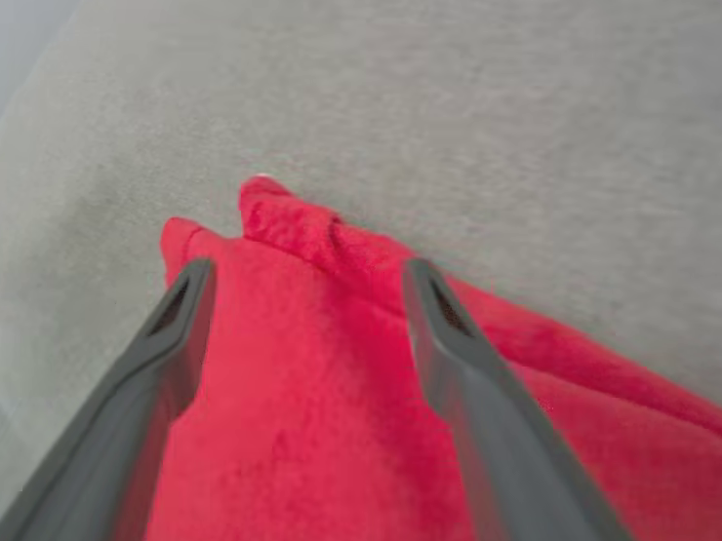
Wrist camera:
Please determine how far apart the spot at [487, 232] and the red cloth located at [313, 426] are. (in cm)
9.9 centimeters

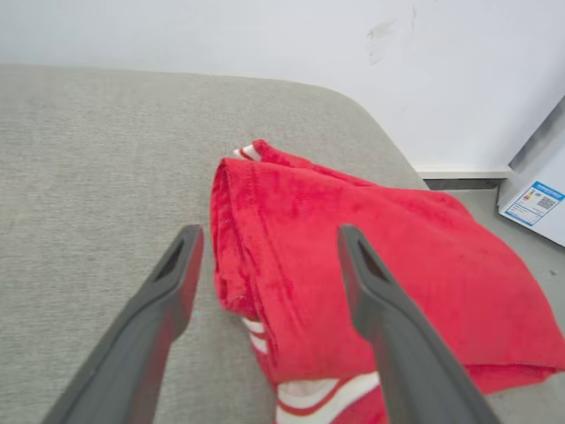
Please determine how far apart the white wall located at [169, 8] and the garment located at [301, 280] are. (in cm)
46.4 centimeters

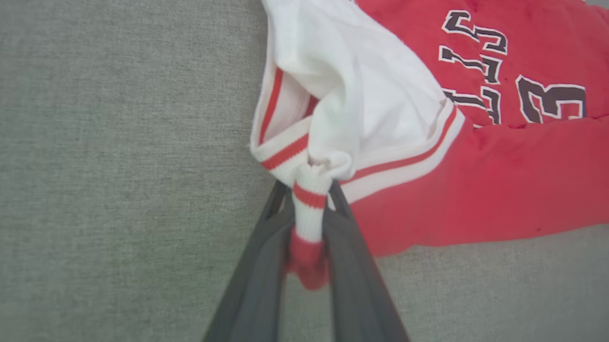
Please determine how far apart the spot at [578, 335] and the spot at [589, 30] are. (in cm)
27.0 centimeters

